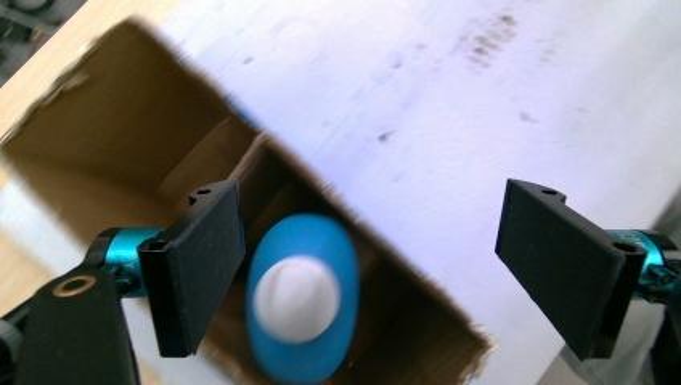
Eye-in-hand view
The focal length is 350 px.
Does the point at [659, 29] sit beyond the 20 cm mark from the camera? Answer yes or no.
yes
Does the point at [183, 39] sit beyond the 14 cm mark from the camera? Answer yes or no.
yes
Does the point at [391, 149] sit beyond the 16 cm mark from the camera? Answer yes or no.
yes
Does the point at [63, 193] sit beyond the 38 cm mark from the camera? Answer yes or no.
no
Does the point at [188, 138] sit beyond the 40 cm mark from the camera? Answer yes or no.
no
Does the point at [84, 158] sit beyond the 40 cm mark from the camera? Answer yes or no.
no
